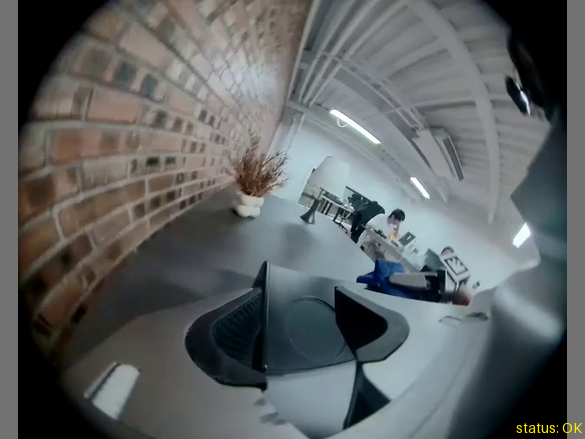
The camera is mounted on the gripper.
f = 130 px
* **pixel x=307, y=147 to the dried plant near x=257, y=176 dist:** 3.48 m.
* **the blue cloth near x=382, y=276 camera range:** 0.23 m.
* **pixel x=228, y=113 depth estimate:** 0.49 m.
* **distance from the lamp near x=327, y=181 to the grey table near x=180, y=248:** 0.60 m.
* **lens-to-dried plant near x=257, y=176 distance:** 0.39 m.
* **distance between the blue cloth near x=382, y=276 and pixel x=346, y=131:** 3.68 m.
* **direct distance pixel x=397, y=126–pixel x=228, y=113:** 2.86 m.
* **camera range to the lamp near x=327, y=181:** 0.60 m.
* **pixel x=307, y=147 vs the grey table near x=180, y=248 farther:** Pixel x=307, y=147.
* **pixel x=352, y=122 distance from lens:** 2.06 m.
